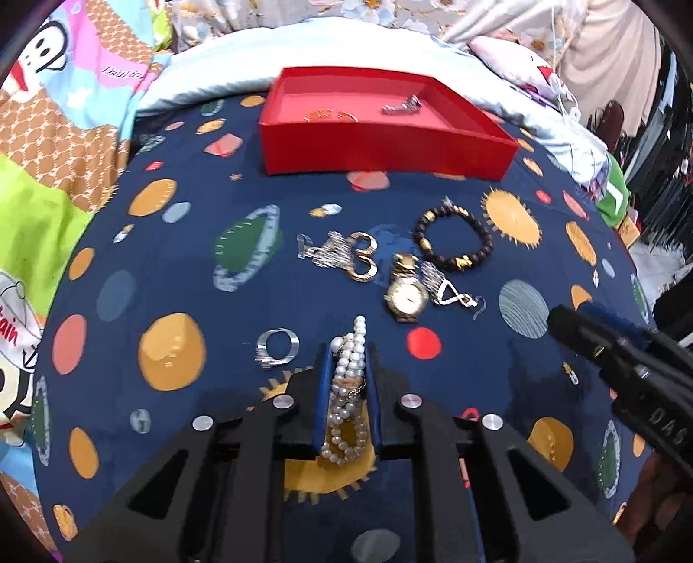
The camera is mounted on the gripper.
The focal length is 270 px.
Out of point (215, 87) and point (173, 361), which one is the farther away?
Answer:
point (215, 87)
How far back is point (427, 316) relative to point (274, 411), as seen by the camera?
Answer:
3.1 inches
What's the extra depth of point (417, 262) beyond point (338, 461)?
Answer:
2.7 inches
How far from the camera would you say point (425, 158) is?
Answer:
8.3 inches
